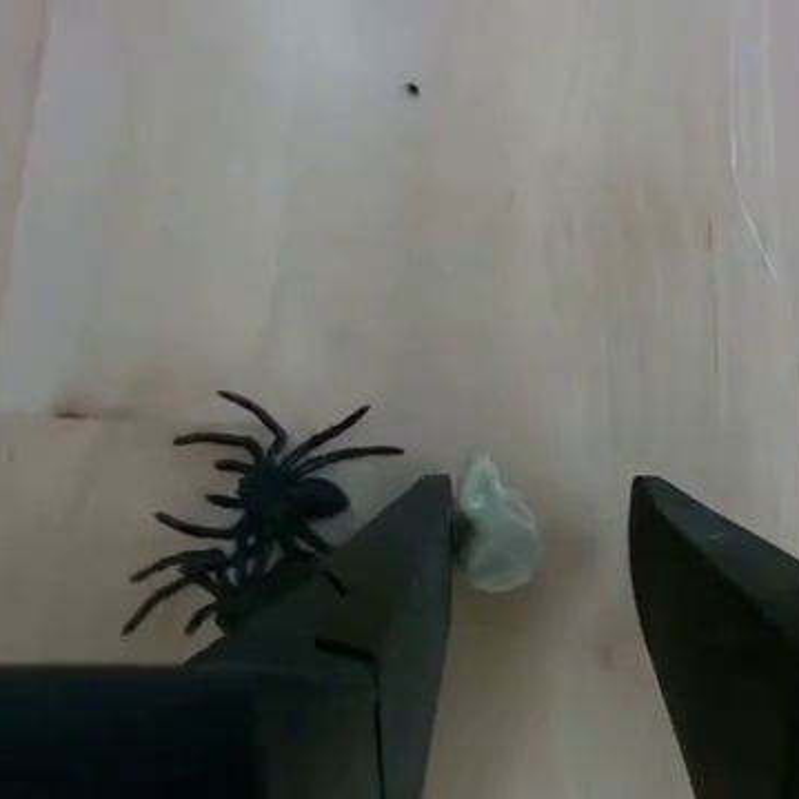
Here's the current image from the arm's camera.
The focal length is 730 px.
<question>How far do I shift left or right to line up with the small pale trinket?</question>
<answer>Approximately 0.9 centimeters to the left.</answer>
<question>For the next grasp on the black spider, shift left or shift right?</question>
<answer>Should be left.</answer>
